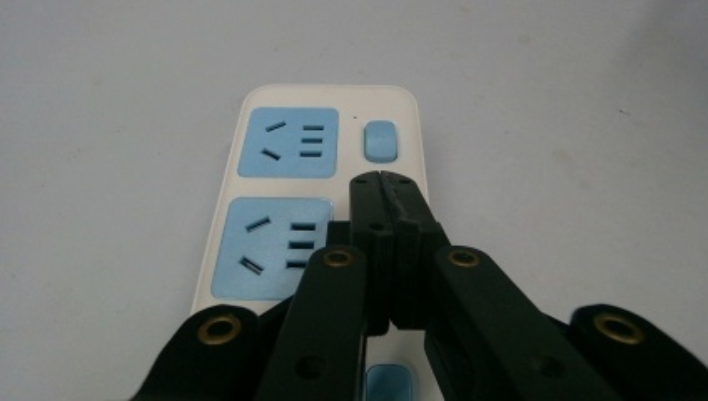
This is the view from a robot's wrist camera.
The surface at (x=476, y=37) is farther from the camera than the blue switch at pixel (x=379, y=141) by 0.080 metres.
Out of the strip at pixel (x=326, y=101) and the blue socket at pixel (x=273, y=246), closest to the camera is the blue socket.
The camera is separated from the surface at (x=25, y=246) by 0.143 metres.
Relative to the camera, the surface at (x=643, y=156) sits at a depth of 0.163 metres.
